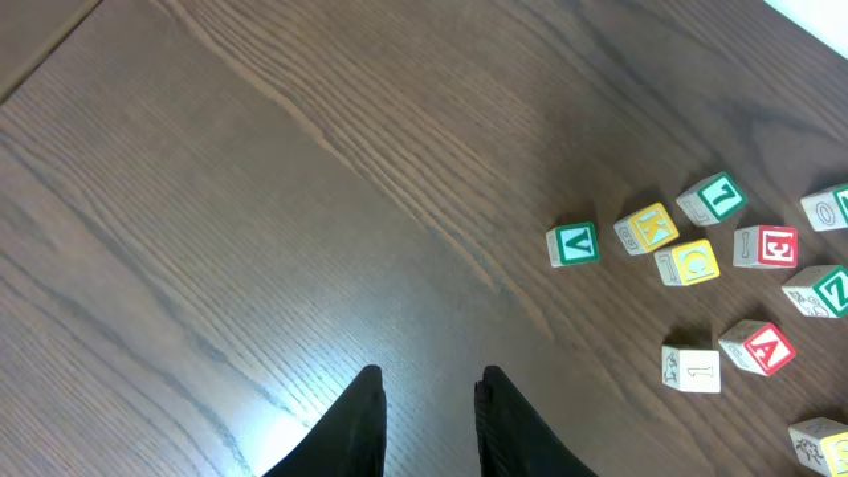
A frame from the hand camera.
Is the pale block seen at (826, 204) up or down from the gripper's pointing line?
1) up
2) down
2

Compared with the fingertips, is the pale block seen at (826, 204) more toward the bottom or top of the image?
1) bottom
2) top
2

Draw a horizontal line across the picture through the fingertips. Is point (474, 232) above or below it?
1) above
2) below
1

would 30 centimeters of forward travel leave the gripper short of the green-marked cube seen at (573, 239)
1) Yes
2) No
2

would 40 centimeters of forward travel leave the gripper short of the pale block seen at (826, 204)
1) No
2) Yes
1

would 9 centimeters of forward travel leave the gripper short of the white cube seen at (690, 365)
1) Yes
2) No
1

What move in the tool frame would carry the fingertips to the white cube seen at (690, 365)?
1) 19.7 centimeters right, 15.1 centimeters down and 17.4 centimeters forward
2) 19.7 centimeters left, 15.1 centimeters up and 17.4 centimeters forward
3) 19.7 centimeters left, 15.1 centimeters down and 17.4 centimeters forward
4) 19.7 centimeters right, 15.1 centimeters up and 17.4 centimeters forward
1

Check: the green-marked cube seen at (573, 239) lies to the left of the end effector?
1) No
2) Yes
1

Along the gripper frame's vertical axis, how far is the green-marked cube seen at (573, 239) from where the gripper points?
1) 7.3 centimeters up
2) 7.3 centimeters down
2

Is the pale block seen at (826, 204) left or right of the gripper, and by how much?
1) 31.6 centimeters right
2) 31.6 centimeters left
1

